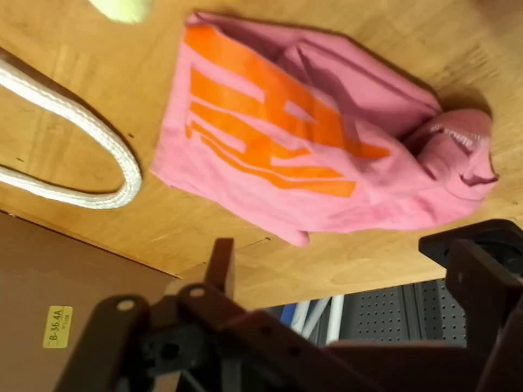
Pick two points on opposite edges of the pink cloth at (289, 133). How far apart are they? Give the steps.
Actual size ≈ 19.0 cm
Edges: (168, 105), (495, 182)
Size in the image = √((495 − 168)² + (182 − 105)²) = 336 px
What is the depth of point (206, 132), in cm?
21.9
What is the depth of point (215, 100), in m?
0.20
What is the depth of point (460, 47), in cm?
18.4
